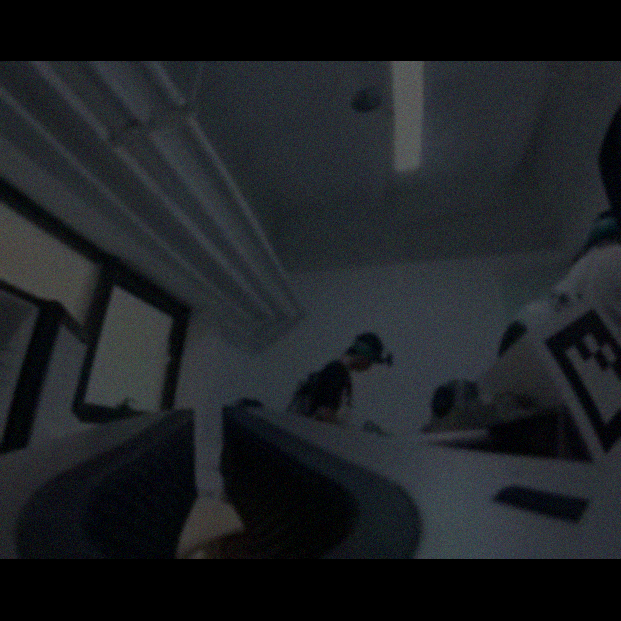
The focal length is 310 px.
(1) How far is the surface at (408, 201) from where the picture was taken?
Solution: 357 cm
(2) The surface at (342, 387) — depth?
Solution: 173 cm
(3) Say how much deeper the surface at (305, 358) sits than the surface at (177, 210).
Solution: 163 cm
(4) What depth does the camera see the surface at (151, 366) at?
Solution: 194 cm
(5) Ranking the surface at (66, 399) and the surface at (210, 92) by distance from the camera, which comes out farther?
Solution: The surface at (210, 92)
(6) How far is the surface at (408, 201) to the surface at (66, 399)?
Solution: 370 cm
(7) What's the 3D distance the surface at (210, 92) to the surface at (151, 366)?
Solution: 217 cm
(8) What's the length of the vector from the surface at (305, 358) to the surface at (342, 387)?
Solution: 144 cm
